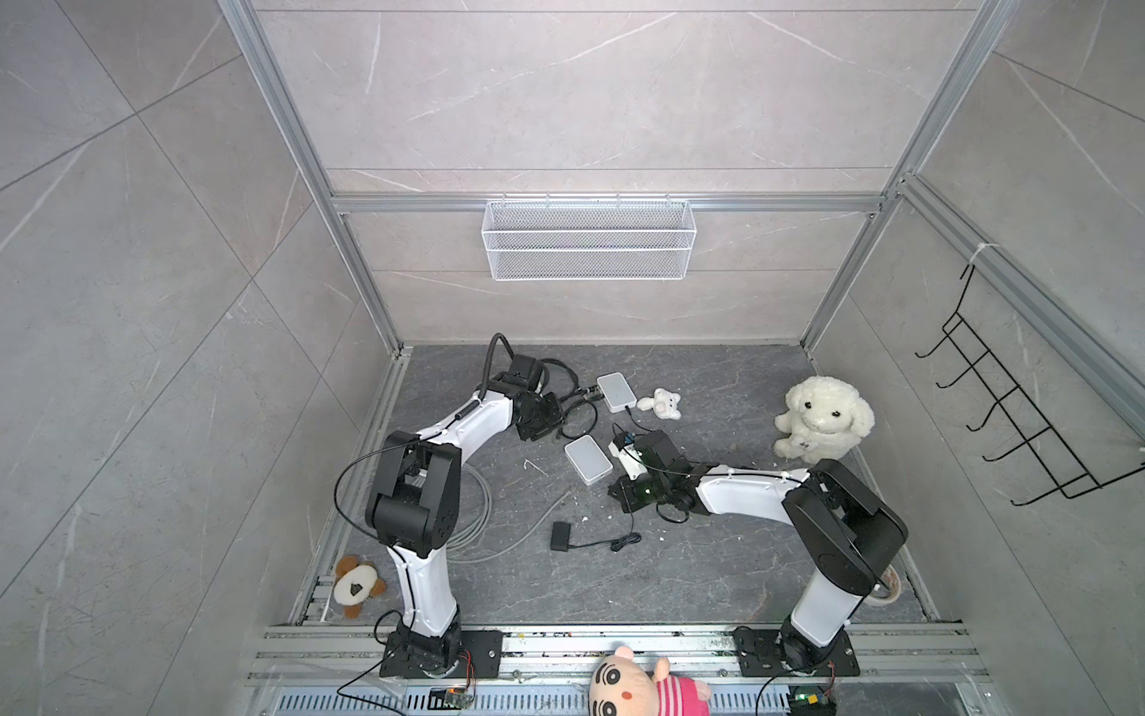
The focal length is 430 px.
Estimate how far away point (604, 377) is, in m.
1.13
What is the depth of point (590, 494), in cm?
94.5
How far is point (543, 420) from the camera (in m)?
0.85
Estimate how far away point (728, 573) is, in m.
0.84
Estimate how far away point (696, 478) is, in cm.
68.9
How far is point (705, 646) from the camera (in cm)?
76.1
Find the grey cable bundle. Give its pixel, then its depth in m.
(489, 506), 0.910 m
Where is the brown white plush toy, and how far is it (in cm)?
(358, 583), 79.6 cm
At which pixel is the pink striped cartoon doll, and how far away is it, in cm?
(622, 684), 65.7 cm
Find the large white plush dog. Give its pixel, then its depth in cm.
(823, 422), 87.0 cm
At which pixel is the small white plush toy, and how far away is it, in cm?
(663, 403), 105.4 cm
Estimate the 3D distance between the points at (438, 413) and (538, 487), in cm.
33.1
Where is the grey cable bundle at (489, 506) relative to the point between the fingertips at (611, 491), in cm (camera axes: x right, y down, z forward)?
-25.7, 2.5, -1.8
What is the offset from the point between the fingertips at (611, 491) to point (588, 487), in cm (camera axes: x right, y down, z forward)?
-4.9, -0.4, 2.7
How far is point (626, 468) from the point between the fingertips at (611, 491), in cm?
11.1
